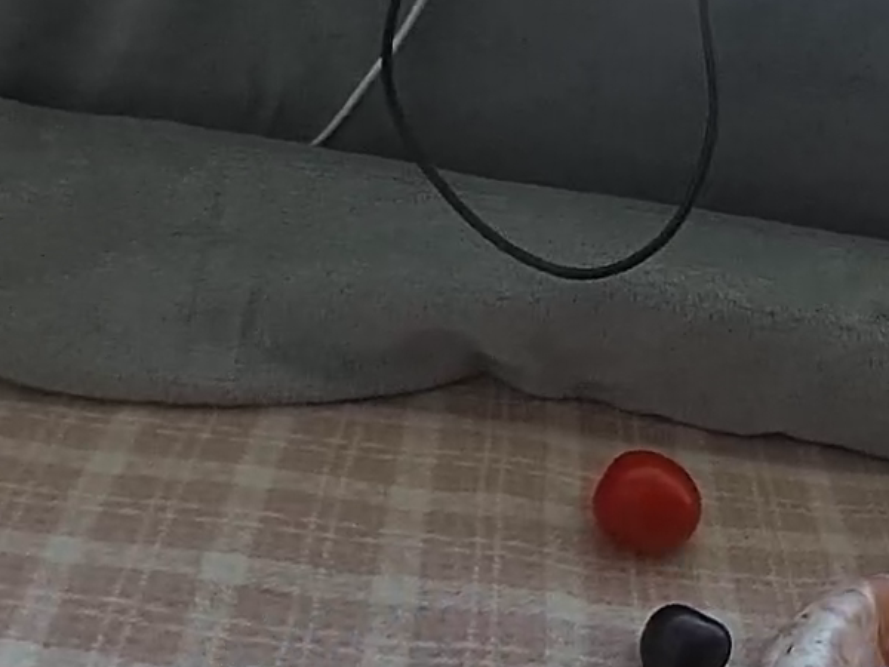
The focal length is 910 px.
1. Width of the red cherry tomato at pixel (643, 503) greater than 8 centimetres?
No
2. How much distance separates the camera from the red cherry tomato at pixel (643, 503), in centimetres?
~27.0 centimetres
